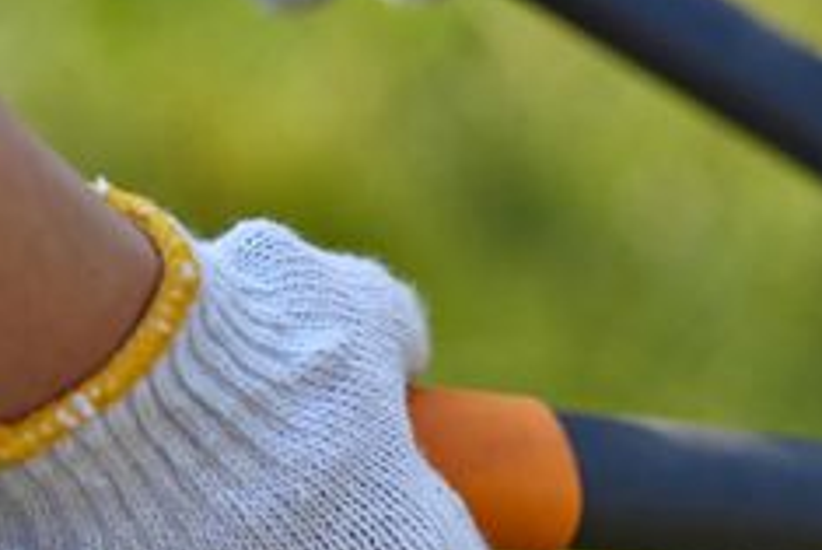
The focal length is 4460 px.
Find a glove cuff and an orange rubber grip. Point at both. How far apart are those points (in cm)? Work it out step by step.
Glove cuff: at (71, 401), depth: about 92.2 cm
Orange rubber grip: at (505, 464), depth: about 102.3 cm
Offset across the image: about 8.6 cm
Depth offset = 102.3 - 92.2 = 10.1 cm
Straight-line distance = sqrt(offset across the image^2 + depth offset^2) = sqrt(8.6^2 + 10.1^2) = 13.3 cm
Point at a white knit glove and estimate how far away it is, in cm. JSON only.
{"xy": [232, 509], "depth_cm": 94.8}
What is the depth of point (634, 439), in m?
1.048
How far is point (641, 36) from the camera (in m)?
1.235
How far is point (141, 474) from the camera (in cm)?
93.7
